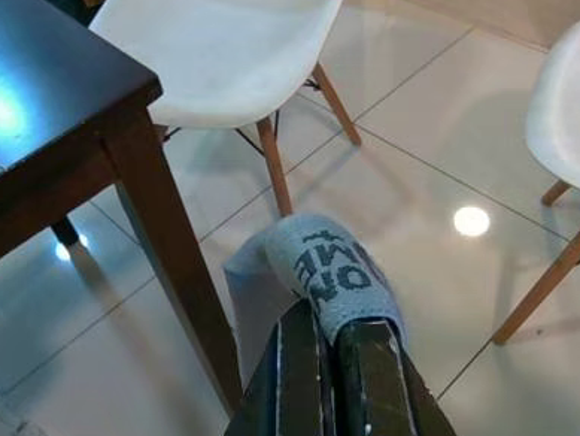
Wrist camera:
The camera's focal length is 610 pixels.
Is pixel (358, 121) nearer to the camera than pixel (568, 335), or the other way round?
pixel (568, 335)

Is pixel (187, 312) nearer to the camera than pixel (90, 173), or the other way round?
pixel (90, 173)

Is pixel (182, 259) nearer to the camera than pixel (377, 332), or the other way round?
pixel (377, 332)

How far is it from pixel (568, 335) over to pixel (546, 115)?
approximately 41.0 cm

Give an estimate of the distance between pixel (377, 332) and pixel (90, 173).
approximately 39.8 cm

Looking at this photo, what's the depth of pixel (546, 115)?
approximately 80.4 cm

